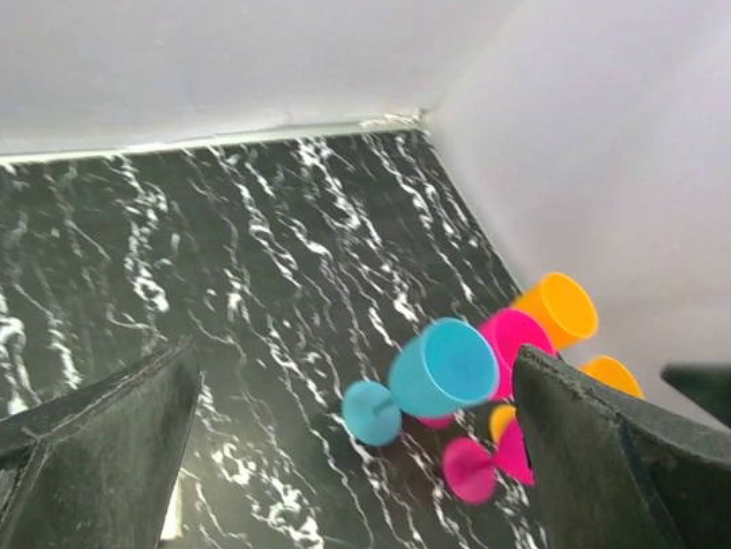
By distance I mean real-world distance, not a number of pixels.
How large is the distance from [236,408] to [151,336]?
10.9cm

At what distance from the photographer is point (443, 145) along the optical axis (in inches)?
36.90

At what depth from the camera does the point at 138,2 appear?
1.635 feet

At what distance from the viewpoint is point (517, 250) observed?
2.838 feet

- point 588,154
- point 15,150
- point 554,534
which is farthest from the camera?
point 588,154

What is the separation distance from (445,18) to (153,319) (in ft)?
1.86

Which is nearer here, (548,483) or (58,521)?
(58,521)

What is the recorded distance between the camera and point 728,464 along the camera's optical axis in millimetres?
65

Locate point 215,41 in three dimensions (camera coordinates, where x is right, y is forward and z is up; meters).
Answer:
(-0.166, 0.585, 0.257)

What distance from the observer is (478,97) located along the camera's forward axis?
0.89 metres

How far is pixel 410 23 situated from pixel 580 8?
23.6 cm

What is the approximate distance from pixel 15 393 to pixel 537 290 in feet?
1.70

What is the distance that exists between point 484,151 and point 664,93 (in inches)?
11.30

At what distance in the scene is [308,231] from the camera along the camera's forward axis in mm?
684

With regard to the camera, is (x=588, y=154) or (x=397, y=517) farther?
(x=588, y=154)

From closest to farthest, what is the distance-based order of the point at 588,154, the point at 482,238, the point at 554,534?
1. the point at 554,534
2. the point at 588,154
3. the point at 482,238

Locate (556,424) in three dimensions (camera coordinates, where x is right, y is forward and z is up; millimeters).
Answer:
(42, 114, -33)

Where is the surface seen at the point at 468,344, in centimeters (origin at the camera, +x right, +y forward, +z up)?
(9.9, 51.0, -6.8)

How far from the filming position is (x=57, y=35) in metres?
0.48

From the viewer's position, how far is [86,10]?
0.48 m

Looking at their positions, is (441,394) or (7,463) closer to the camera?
(7,463)

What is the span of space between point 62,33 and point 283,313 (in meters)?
0.35

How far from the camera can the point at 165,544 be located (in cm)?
43.4
